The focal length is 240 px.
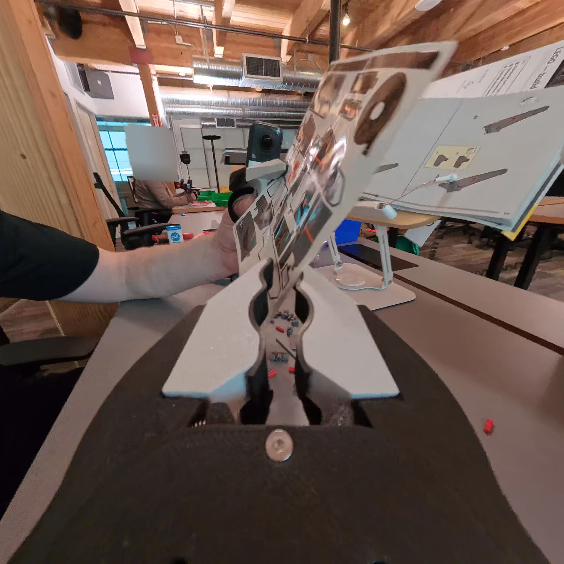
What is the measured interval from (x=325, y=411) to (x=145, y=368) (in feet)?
0.183

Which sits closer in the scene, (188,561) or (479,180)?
(188,561)

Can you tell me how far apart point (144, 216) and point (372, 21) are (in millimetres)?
4948

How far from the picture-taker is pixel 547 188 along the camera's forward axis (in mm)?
258

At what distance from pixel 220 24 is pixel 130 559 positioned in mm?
5239

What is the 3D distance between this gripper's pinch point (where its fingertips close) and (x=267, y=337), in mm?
232

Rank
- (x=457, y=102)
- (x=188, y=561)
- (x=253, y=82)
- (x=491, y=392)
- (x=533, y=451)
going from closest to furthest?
(x=188, y=561) < (x=533, y=451) < (x=491, y=392) < (x=457, y=102) < (x=253, y=82)

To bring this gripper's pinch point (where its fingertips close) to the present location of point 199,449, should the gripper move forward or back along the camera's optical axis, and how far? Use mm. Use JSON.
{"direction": "back", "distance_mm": 104}

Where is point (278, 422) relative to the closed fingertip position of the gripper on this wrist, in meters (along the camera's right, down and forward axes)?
(-0.004, 0.153, 0.081)

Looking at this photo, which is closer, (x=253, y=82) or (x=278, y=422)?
(x=278, y=422)

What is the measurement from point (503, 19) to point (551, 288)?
537.7 cm

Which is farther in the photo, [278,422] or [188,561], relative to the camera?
[278,422]

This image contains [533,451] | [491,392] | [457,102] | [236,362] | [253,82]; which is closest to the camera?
[236,362]

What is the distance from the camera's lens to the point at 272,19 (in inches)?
153.67

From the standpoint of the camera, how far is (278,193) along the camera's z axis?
0.650 ft

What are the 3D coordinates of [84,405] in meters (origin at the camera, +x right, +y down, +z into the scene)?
(-0.217, 0.136, 0.260)

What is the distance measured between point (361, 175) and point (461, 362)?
31.6 centimetres

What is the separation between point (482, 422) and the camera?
8.88 inches

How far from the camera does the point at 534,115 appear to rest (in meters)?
0.288

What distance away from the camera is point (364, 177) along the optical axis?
9.4 cm

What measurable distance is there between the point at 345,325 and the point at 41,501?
0.275 metres

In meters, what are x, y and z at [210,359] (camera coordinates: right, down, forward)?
(-0.022, 0.024, 0.072)

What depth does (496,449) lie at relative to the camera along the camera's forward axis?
20.3 centimetres

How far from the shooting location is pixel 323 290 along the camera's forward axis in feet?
0.338

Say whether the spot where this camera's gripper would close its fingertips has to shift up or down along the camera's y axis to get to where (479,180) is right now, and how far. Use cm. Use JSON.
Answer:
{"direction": "up", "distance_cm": 11.1}

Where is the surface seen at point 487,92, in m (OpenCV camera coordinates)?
(0.302, -0.278, 0.348)

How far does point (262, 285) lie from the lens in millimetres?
106
